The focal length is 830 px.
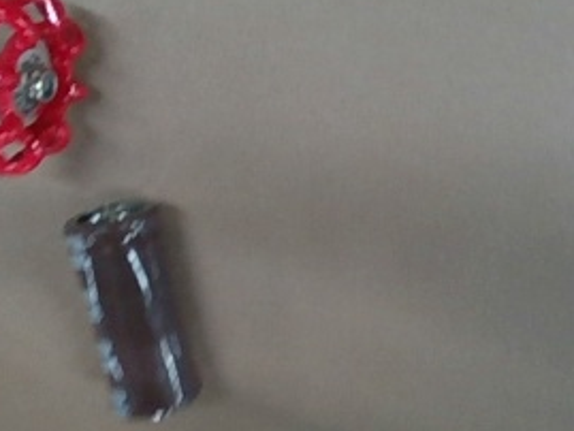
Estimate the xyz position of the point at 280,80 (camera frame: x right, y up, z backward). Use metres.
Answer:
(-0.002, 0.041, -0.249)

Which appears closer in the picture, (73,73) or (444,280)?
(73,73)

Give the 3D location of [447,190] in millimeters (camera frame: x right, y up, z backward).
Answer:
(49, 8, -258)

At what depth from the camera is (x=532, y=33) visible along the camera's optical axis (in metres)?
0.246

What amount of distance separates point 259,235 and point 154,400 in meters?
0.060

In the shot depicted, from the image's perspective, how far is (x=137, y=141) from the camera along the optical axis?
0.254 metres

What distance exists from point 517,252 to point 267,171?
3.24 inches

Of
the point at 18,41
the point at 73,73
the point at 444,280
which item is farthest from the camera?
the point at 444,280

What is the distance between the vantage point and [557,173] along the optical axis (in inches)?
10.10

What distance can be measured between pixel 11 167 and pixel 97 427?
103 millimetres

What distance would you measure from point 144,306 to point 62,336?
41 millimetres

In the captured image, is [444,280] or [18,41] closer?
[18,41]

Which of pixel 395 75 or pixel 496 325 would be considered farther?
pixel 496 325

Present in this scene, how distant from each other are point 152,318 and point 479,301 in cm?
10.3

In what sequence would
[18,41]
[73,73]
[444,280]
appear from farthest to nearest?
[444,280] → [73,73] → [18,41]

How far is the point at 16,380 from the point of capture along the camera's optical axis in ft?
0.900

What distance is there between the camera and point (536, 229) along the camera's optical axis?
0.855 ft

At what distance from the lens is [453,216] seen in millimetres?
260

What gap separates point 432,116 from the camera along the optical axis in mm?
252

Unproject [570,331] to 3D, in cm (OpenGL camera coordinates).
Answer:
(9.1, -3.7, -26.9)

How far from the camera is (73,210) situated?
26.0 centimetres

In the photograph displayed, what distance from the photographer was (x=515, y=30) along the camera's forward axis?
0.806 ft

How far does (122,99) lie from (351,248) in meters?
0.085
